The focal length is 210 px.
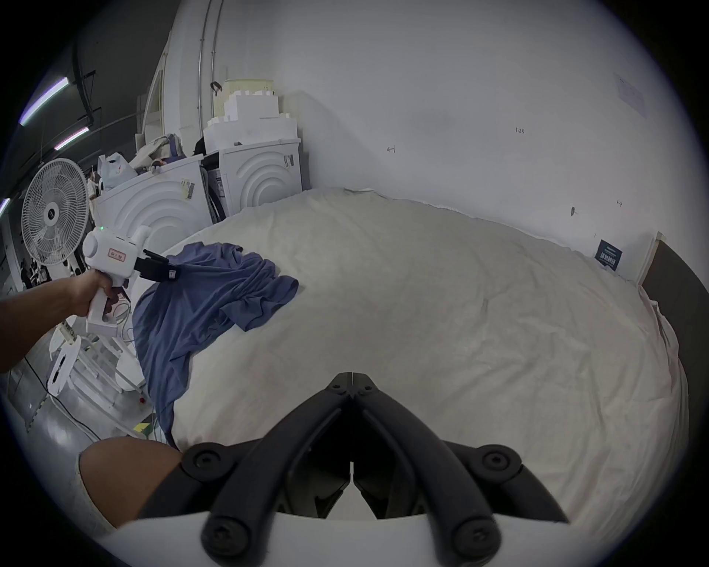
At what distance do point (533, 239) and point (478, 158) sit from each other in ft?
1.450

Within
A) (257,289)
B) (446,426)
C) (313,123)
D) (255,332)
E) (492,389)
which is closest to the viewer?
(446,426)

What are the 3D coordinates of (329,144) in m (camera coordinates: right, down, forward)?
(-0.162, -0.893, 1.143)

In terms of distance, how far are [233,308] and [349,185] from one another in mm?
1130

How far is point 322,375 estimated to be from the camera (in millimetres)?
257

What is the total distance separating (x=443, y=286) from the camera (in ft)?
1.301

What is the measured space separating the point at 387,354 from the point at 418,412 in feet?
0.301

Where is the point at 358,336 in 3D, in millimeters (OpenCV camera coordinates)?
(6, 80, 309)

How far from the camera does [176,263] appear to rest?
478 mm

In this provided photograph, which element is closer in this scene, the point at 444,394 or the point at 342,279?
the point at 444,394

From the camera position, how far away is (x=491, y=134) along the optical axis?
25.67 inches

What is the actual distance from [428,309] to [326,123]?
4.331 feet

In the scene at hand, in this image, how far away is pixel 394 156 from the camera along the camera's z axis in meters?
0.980

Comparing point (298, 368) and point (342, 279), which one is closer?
point (298, 368)

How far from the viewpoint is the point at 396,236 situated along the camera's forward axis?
58.6 cm

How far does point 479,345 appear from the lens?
0.280 m

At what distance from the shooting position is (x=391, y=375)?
25.5cm

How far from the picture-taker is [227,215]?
94.8cm

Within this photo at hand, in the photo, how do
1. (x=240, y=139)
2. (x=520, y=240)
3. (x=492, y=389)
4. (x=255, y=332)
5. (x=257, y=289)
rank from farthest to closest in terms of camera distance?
(x=240, y=139) > (x=520, y=240) > (x=257, y=289) > (x=255, y=332) > (x=492, y=389)

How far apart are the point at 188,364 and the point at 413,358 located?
0.355 metres

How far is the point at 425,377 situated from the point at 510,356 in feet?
0.494

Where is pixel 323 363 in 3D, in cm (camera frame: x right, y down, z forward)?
(-4.3, 10.9, 27.3)

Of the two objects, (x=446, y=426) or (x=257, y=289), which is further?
(x=257, y=289)
